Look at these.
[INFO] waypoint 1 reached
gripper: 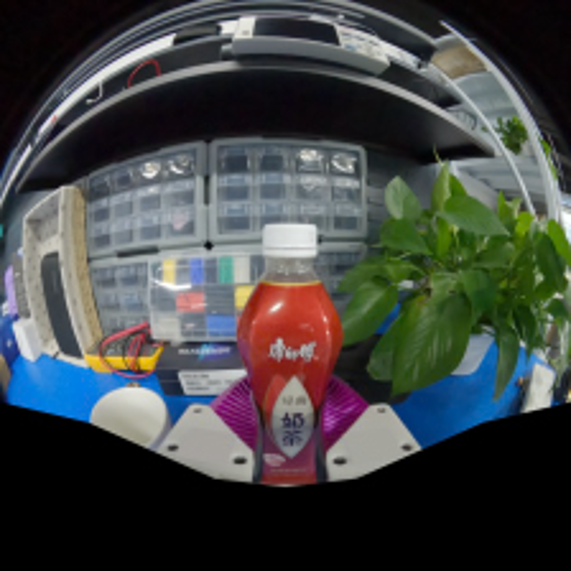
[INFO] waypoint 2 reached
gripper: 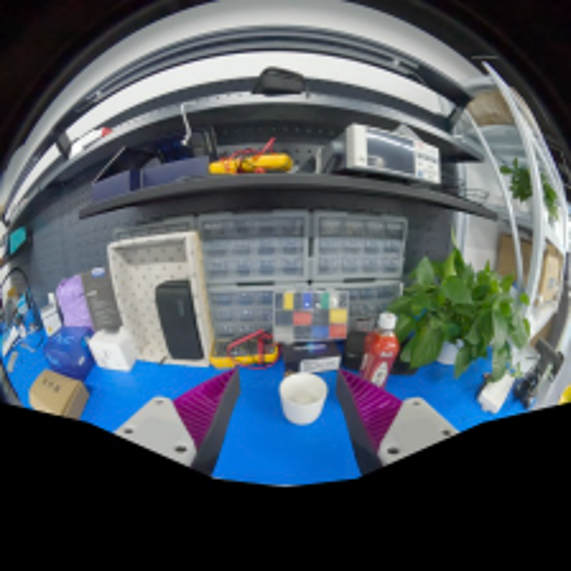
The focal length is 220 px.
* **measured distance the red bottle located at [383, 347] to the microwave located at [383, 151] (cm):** 34.9
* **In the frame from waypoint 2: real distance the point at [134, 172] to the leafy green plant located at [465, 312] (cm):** 86.0
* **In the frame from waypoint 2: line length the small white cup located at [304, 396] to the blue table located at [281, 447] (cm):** 12.1
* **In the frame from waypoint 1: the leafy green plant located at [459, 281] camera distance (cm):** 14.7
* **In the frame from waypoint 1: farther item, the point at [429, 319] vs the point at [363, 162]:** point at [363, 162]
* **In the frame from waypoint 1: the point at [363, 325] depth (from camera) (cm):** 22.6
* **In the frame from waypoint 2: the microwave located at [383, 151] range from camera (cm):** 31.7
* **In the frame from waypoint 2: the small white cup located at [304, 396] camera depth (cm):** 41.7
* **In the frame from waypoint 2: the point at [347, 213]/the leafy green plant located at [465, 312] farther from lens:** point at [347, 213]
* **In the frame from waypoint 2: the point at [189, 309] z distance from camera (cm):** 49.3
